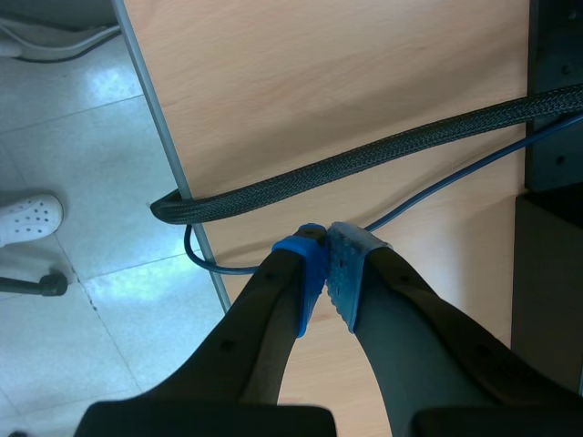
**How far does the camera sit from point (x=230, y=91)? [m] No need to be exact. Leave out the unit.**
0.22

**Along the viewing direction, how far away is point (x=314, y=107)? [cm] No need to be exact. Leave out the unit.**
23

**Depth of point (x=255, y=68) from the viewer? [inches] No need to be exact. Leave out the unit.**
9

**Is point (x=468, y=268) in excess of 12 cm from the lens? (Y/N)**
Y

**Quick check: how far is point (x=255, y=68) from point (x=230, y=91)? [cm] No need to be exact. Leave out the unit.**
2

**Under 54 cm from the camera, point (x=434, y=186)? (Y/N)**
Y

